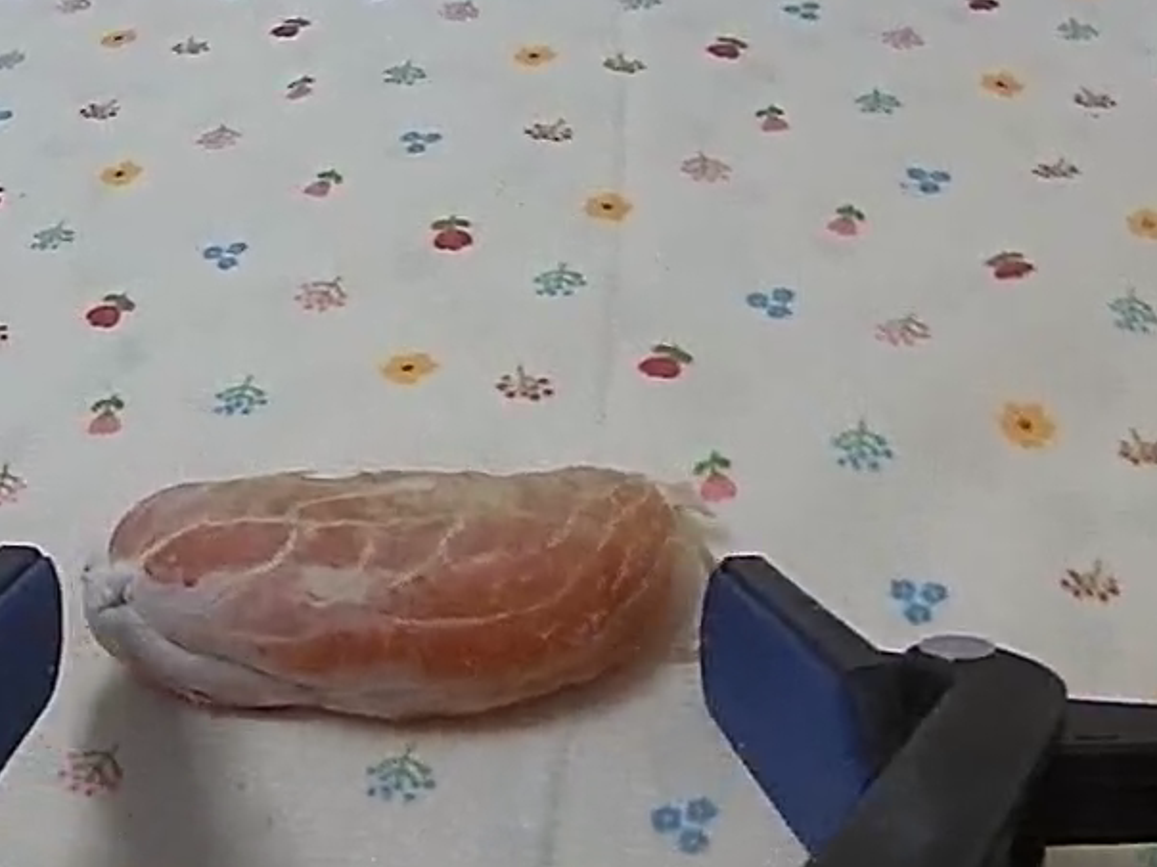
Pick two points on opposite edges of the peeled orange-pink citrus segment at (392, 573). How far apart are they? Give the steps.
Physical size: about 2.9 cm
Edges: (390, 471), (395, 724)
Apparent size = sqrt((395 - 390)^2 + (724 - 471)^2) = 253 px
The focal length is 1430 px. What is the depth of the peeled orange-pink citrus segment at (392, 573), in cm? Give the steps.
Depth = focal length * physical size / apparent size = 1430 * 2.9 / 253 = 16.4 cm
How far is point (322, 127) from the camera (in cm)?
26.0
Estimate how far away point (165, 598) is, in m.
0.157
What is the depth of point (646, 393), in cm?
19.6
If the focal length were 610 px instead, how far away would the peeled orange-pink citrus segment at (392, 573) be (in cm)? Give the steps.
Depth = focal length * physical size / apparent size = 610 * 2.9 / 253 = 7.0 cm
